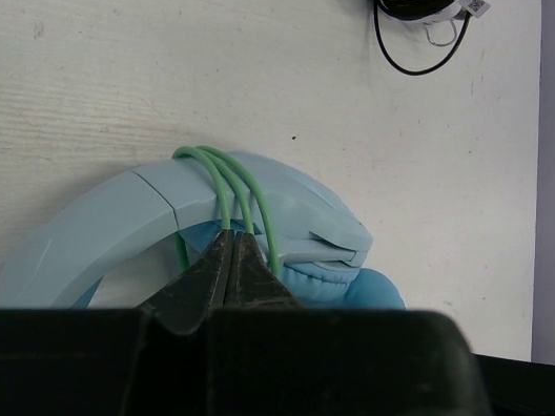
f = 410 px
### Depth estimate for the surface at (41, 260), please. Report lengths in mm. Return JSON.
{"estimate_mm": 130}

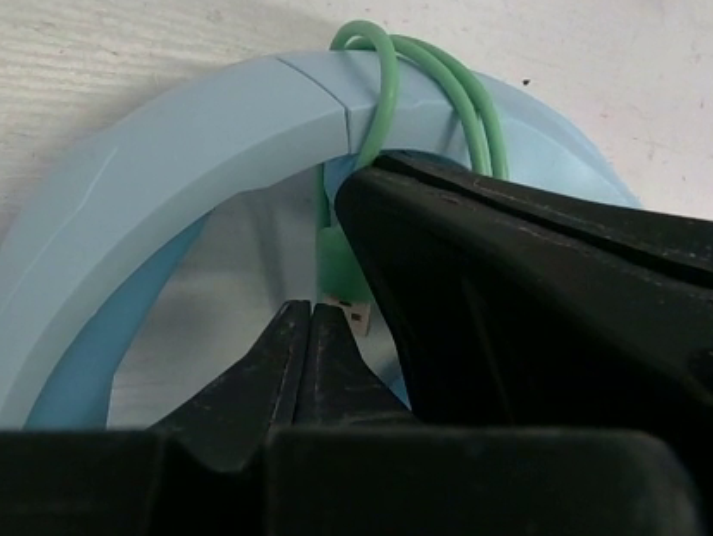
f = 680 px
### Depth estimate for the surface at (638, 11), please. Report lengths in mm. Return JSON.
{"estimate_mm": 298}

